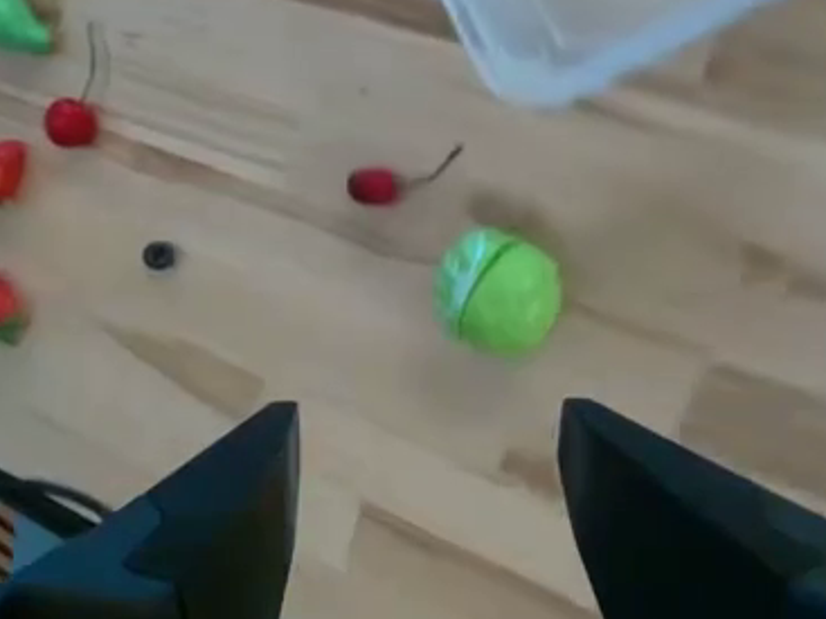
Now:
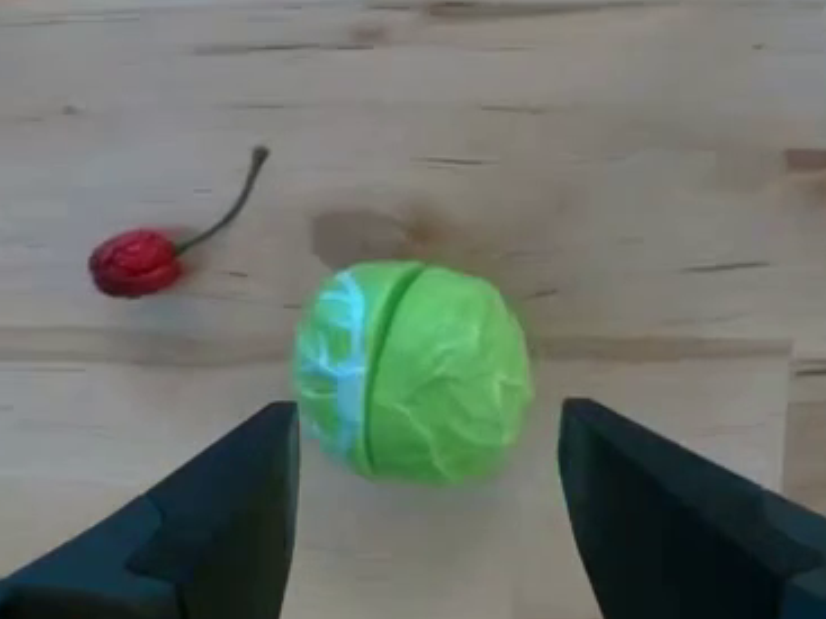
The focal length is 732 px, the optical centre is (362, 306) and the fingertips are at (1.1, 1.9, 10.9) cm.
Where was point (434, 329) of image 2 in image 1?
[515, 273]
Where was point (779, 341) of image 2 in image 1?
[705, 345]
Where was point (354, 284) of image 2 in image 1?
[483, 237]
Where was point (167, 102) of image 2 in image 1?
[417, 102]
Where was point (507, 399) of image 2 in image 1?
[536, 320]
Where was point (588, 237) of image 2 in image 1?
[619, 252]
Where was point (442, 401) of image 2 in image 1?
[503, 309]
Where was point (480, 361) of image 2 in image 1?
[531, 298]
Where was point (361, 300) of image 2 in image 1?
[483, 246]
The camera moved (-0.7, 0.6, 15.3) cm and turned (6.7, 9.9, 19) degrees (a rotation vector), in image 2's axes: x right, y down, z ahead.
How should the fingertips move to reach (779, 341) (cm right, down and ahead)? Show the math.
Match in image 1: (705, 345)
Lens distortion: small
Corrected for the turn = (705, 345) rotated by (-6.7, -9.9, -19) degrees = (572, 337)
Parallax in x = 572 - 779 = -207 px
Pixels from centre = 572 - 362 = 210 px
Depth = (focal length * move right - pixels from centre * move ahead) / parallax = (732 * (-0.7) - 210 * 15.3) / (-207) = (-512.4 - 3213) / (-207) = -3725.4 / (-207) = 18.0 cm
Right of the camera ~ 10.4 cm
Down from the camera ~ 0.9 cm
From the fingertips = (right, down, depth) - fingertips = (10.4, 0.9, 18.0) - (1.1, 1.9, 10.9) = (9.3, -1.0, 7.1) cm
Would closing now pinch that exact spot? no
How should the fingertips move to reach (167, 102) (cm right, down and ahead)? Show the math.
Match in image 1: (417, 102)
Lens distortion: small
Corrected for the turn = (417, 102) rotated by (-6.7, -9.9, -19) degrees = (238, 203)
Parallax in y = 203 - 102 = 101 px
Pixels from centre = 203 - 306 = -103 px
Depth = (focal length * move down - pixels from centre * move ahead) / parallax = (732 * 0.6 - (-103) * 15.3) / 101 = (439.2 - (-1575.9)) / 101 = 2015.1 / 101 = 20.0 cm
Right of the camera = (x - centre x) * depth / focal length = (167 - 362) * 20.0 / 732 = -5.3 cm
Down from the camera = (y - centre y) * depth / focal length = (102 - 306) * 20.0 / 732 = -5.6 cm
From the fingertips = (right, down, depth) - fingertips = (-5.3, -5.6, 20.0) - (1.1, 1.9, 10.9) = (-6.4, -7.5, 9.1) cm
Would closing now pinch that exact spot? no
